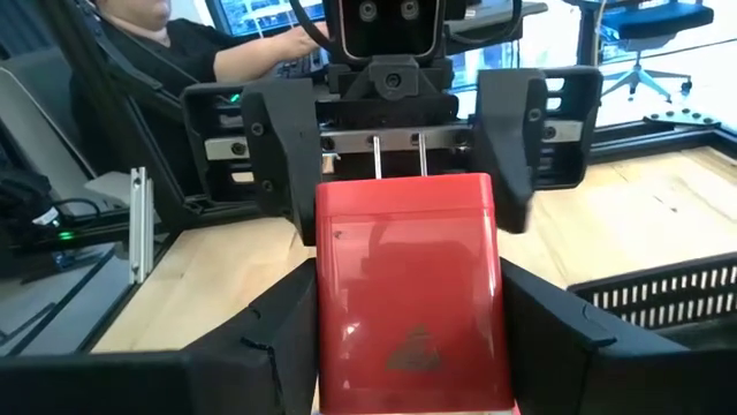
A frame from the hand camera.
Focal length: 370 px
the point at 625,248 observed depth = 353 millimeters.
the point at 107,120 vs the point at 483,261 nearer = The point at 483,261.
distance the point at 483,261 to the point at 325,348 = 42 millimeters.
